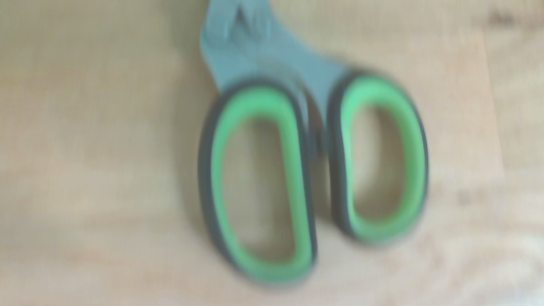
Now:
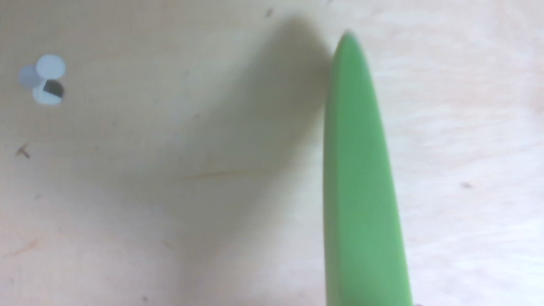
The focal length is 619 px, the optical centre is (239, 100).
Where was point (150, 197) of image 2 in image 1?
out of view
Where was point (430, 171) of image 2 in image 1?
out of view
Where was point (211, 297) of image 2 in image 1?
out of view
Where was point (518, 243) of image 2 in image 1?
out of view
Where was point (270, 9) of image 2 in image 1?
out of view
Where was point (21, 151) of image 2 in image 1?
out of view
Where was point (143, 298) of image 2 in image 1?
out of view
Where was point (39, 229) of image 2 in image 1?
out of view
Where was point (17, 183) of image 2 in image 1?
out of view
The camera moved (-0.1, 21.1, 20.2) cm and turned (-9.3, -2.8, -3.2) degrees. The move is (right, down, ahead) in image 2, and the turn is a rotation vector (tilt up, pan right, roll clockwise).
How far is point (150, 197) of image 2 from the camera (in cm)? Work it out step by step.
Match in image 1: out of view, so can't triangulate
Depth ~ 20.6 cm
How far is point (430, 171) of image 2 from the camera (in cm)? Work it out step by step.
Match in image 1: out of view, so can't triangulate
Depth ~ 21.3 cm
